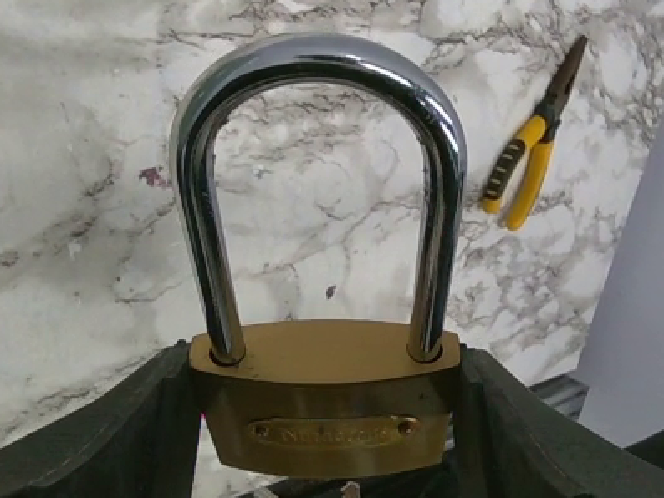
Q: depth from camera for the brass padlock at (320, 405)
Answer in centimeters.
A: 13.6
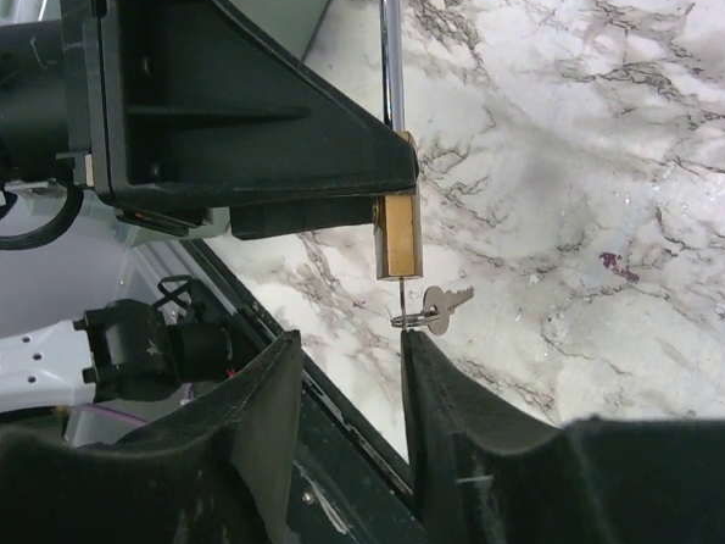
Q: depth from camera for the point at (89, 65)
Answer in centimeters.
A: 12.7
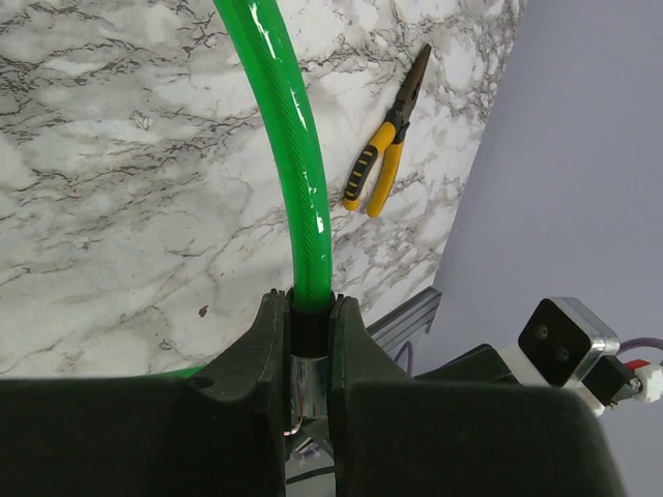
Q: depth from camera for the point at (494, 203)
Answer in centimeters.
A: 61.2
